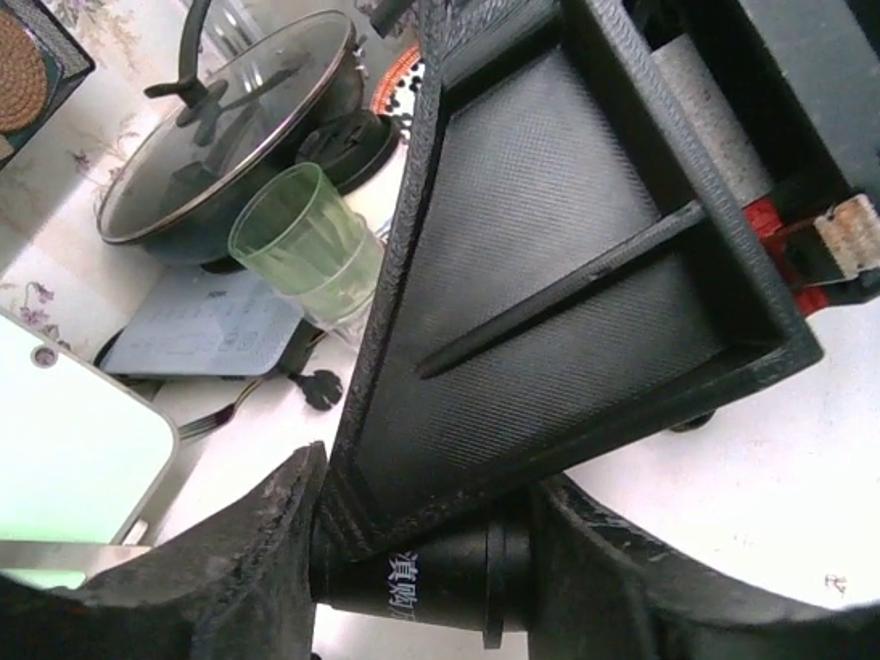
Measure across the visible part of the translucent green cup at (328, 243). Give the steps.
Real size ≈ 7.3 cm
Endpoints: (285, 296), (354, 214)
Size in pixels = √((354 − 285)² + (296 − 214)²) = 107 px
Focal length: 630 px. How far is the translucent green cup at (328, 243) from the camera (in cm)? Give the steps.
Distance = focal length × real size ÷ size in pixels = 630 × 7.3 ÷ 107 = 43.0 cm
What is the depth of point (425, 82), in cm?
9.2
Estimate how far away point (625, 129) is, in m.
0.089
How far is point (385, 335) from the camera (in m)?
0.104
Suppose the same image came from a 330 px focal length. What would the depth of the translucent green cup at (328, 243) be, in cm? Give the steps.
Distance = focal length × real size ÷ size in pixels = 330 × 7.3 ÷ 107 = 22.5 cm
